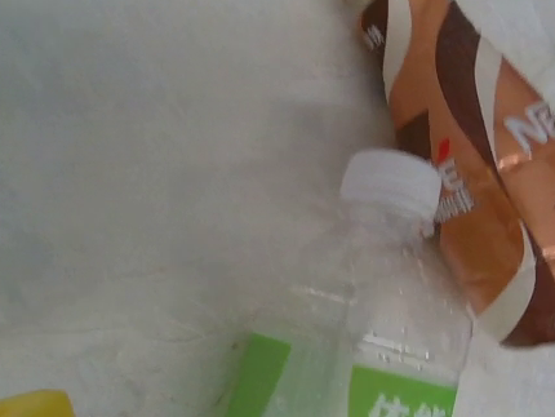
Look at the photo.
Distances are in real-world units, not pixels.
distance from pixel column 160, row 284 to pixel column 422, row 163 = 91 millimeters
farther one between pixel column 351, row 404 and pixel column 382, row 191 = Pixel column 382, row 191
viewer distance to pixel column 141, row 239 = 163 millimeters
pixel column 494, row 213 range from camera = 161 millimeters
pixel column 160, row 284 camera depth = 163 millimeters
